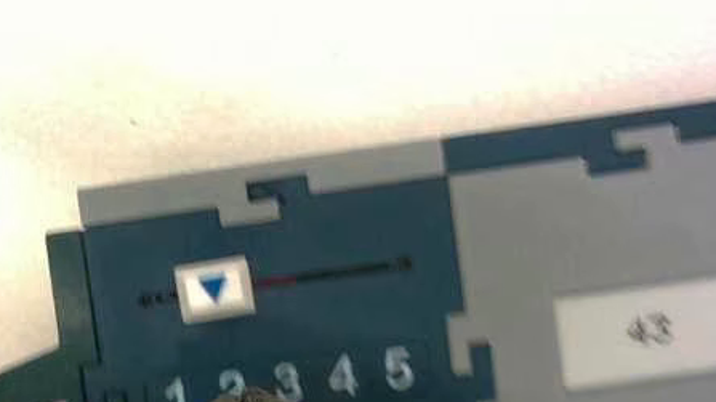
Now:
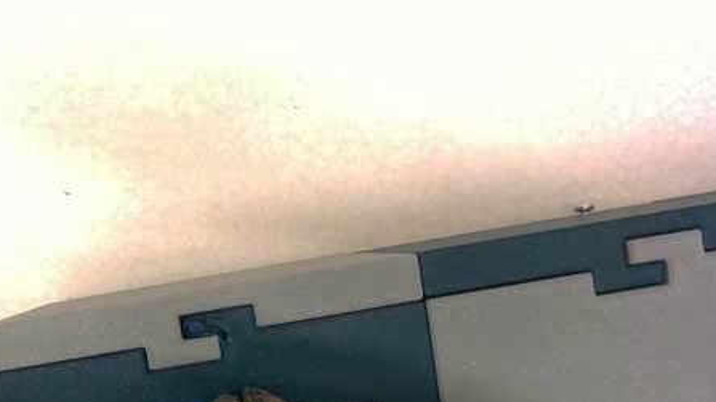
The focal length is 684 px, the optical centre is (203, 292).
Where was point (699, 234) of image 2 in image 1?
[672, 126]
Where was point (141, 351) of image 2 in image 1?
[215, 211]
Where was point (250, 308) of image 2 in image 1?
[304, 179]
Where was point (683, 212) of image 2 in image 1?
[659, 112]
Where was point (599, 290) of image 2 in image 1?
[590, 170]
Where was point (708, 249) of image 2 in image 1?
[681, 137]
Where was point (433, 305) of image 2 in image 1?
[453, 180]
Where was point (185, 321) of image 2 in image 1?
[251, 187]
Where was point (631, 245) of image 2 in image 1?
[617, 133]
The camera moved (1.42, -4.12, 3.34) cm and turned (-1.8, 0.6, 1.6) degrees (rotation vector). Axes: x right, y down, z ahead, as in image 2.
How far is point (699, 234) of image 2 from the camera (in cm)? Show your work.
In image 1: (672, 126)
Lens distortion: small
With the camera's turn undone = (672, 126) rotated by (1.8, -0.6, -1.6) degrees = (660, 91)
Shift in y = 91 - 234 = -143 px
Pixels from centre = 91 - 292 = -201 px
Depth = (focal length · move down - pixels from centre · move ahead) / shift = (684 · (-4.12) - (-201) · 3.34) / (-143) = (-2818.08 - (-671.34)) / (-143) = -2146.74 / (-143) = 15.0 cm
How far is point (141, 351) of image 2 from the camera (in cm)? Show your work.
In image 1: (215, 211)
Lens distortion: small
With the camera's turn undone = (215, 211) rotated by (1.8, -0.6, -1.6) degrees = (205, 189)
Shift in y = 189 - 351 = -162 px
Pixels from centre = 189 - 292 = -103 px
Depth = (focal length · move down - pixels from centre · move ahead) / shift = (684 · (-4.12) - (-103) · 3.34) / (-162) = (-2818.08 - (-344.02)) / (-162) = -2474.06 / (-162) = 15.3 cm
